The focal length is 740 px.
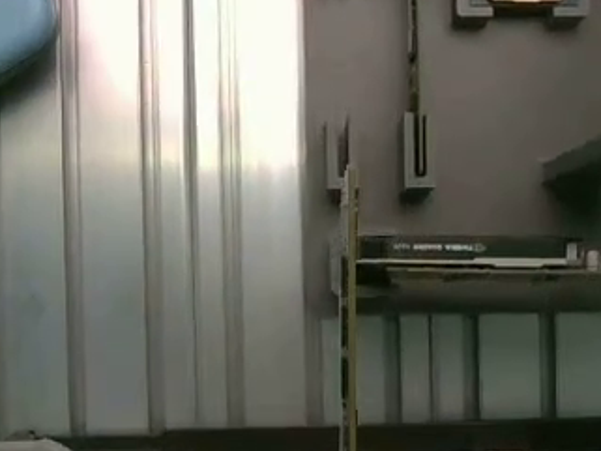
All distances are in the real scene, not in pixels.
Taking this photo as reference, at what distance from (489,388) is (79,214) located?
8.79 inches

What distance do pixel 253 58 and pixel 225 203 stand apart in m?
0.073

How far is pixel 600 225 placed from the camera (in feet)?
1.195

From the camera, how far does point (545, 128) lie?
14.52 inches

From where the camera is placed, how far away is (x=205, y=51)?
379 millimetres

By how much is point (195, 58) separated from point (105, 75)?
0.149ft

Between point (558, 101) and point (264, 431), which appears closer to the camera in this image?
point (264, 431)

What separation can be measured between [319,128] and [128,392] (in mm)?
162

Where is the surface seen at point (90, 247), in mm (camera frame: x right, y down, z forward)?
(-104, 12, 370)

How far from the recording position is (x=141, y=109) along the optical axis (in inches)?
14.82

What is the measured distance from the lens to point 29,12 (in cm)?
34.5

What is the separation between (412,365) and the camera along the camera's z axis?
366mm

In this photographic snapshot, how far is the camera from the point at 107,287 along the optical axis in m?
0.368

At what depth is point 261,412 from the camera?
361 mm

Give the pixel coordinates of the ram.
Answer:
(351, 365)

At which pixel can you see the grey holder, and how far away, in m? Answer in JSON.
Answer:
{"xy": [504, 120], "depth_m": 0.369}

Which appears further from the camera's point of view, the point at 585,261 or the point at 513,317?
the point at 513,317

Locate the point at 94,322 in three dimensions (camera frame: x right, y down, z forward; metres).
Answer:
(-0.102, 0.049, 0.366)

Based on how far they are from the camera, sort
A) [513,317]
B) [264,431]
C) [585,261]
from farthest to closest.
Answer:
[513,317], [264,431], [585,261]
